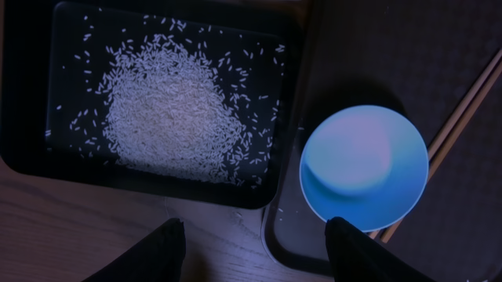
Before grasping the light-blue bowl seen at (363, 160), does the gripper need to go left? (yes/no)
no

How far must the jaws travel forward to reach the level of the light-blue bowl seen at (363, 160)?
17.1 cm in the pointing direction.

